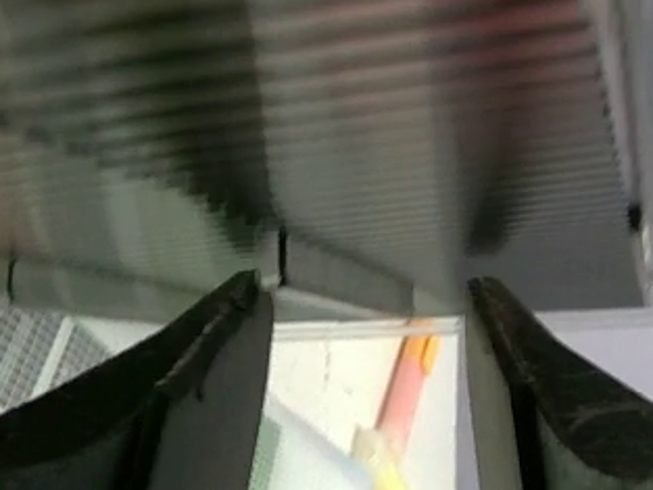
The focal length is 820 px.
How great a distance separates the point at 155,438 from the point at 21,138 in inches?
1.30

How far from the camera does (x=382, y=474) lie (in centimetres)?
46.1

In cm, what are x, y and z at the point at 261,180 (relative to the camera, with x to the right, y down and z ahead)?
(-0.7, -0.7, 9.4)

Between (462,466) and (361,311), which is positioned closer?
(361,311)

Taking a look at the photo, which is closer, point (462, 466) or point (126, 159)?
point (126, 159)

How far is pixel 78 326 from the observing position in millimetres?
238

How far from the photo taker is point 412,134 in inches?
3.16

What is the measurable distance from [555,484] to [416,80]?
0.036 metres

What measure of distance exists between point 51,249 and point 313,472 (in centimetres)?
24.5

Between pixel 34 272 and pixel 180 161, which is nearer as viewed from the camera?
pixel 180 161

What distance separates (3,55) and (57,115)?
13 millimetres

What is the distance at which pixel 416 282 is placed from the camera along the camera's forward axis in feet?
0.553

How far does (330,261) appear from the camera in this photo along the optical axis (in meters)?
0.139

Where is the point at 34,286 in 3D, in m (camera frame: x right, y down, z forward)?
(-0.054, 0.008, 0.157)

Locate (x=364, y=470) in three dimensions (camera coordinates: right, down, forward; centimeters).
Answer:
(1.9, 10.9, 40.5)

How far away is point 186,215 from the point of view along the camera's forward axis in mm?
110

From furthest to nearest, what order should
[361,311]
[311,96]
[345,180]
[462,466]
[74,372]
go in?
[462,466] > [74,372] > [361,311] > [345,180] > [311,96]

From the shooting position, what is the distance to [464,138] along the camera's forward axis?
0.270 feet

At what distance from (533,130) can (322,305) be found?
3.03 inches

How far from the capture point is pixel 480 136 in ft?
0.268

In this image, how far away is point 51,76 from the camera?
6.6cm

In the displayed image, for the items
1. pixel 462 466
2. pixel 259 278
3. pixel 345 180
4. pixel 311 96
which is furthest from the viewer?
pixel 462 466

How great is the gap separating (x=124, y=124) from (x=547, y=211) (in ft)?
0.199
